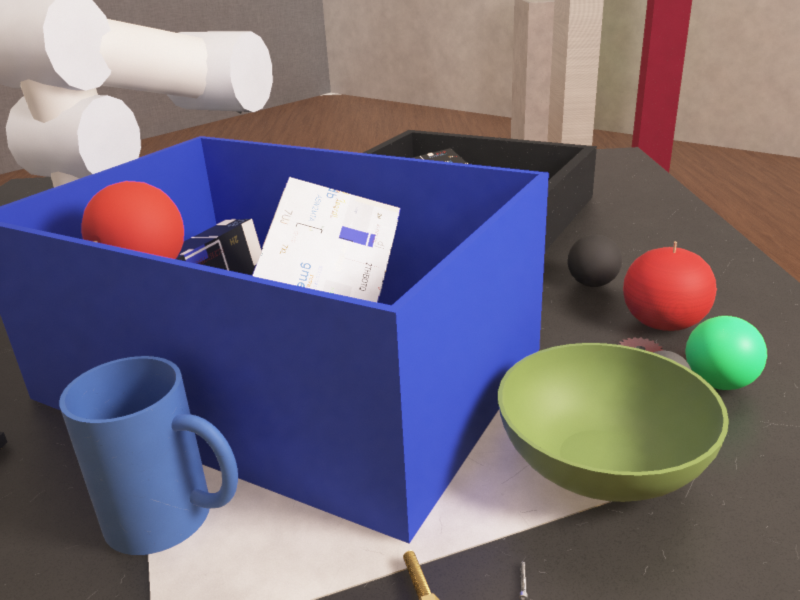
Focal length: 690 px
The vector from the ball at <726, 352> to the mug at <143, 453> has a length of 17.1 in.
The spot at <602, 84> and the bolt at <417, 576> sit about 140.7 in from each other.
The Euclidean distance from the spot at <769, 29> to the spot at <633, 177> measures 97.5 in.
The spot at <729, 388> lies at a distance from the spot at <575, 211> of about 16.5 in.
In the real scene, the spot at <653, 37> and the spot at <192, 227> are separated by 92.0 in, point to point.
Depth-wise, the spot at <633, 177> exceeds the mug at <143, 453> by 26.1 in.
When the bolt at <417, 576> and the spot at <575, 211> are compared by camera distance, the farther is the spot at <575, 211>.
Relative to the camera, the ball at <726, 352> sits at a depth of 21.5 in.
